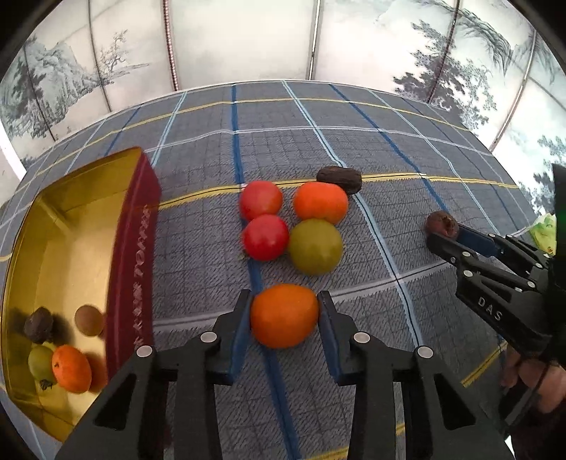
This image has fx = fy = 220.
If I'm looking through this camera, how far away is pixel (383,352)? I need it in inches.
2.6 inches
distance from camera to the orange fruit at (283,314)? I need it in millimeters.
102 millimeters
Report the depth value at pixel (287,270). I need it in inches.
5.9 inches
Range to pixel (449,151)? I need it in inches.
11.0 inches
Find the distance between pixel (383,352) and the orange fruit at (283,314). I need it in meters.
0.052 meters
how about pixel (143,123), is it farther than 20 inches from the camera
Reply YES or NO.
NO
